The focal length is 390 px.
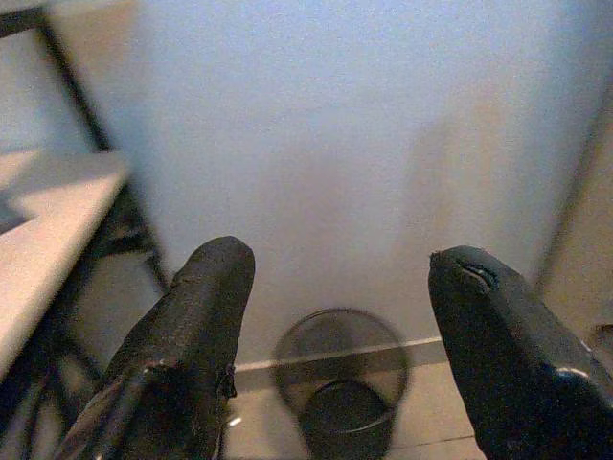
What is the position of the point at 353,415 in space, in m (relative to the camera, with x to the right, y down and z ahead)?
(0.097, 0.409, 0.864)

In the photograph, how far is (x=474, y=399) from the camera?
0.076m

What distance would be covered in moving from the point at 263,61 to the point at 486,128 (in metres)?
0.357

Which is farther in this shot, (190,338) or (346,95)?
(346,95)

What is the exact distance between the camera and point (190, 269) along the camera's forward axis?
3.21 inches

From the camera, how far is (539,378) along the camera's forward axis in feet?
0.191

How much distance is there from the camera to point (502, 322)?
0.066m

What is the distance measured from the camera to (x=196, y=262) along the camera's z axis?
0.280ft

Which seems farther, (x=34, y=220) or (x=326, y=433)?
(x=326, y=433)

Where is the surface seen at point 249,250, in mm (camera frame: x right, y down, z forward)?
(-16, 5, 103)

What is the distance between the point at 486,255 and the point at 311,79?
1.676ft

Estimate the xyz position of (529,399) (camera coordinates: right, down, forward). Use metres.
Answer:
(0.034, 0.026, 0.060)

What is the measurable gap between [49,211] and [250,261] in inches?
16.00

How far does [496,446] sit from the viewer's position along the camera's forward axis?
0.068 m

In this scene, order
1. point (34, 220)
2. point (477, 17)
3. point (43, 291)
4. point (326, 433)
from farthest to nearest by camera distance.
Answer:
point (326, 433) > point (477, 17) > point (34, 220) > point (43, 291)

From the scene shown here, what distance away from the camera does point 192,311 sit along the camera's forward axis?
0.220 ft

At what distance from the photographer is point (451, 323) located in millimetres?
87

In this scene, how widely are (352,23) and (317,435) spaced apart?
733 millimetres

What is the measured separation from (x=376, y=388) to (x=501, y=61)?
2.289 feet

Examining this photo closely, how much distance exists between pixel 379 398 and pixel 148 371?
2.979 ft

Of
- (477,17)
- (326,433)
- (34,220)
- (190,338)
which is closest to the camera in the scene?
(190,338)

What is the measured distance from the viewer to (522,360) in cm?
6.1
